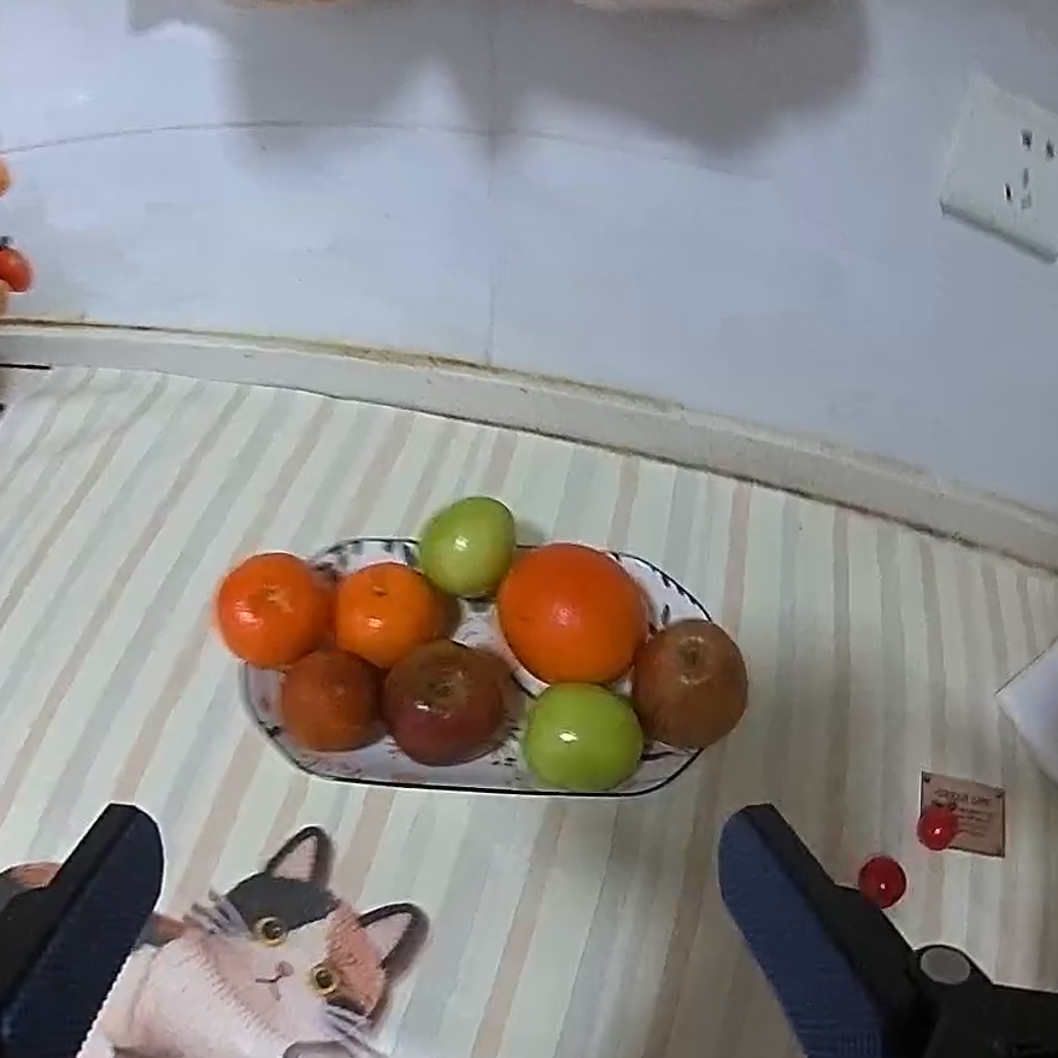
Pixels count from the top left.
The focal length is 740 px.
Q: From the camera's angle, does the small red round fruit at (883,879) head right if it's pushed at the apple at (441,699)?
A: No.
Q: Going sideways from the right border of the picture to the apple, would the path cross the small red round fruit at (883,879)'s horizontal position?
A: Yes.
